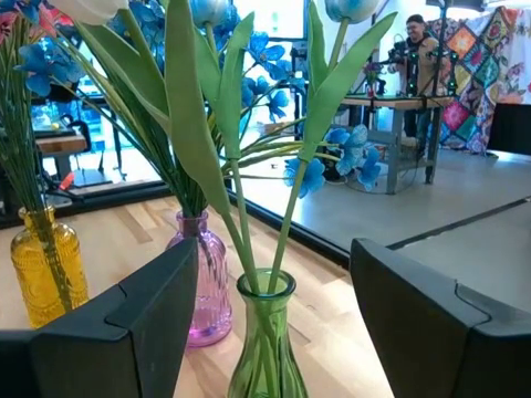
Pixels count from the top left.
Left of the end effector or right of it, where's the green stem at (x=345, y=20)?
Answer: Hmm, right.
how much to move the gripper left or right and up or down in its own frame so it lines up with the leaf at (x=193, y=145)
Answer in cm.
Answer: Aligning the claw with the leaf at (x=193, y=145) in the gripper's frame takes 3.4 centimeters left and 2.3 centimeters up.
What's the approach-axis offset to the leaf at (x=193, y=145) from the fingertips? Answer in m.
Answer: 0.050 meters or so.
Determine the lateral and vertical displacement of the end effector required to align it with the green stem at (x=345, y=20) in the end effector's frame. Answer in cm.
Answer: Move the gripper 4.6 centimeters right and 7.9 centimeters up.
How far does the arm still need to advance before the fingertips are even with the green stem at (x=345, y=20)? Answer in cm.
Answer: Close to 13.9 centimeters.
